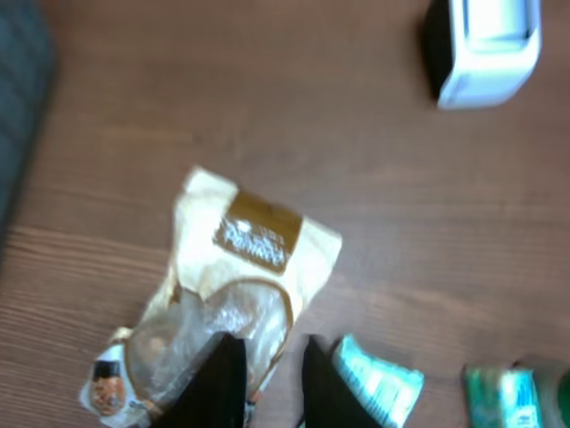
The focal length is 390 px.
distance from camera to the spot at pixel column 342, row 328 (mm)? 352 mm.
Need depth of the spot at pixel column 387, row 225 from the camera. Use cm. 38.5 cm.
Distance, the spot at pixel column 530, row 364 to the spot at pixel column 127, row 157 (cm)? 42.9 cm.
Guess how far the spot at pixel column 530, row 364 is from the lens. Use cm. 36.3 cm.
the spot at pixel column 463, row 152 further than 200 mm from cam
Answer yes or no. Yes.
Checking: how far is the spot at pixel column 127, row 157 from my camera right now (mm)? 373 mm.
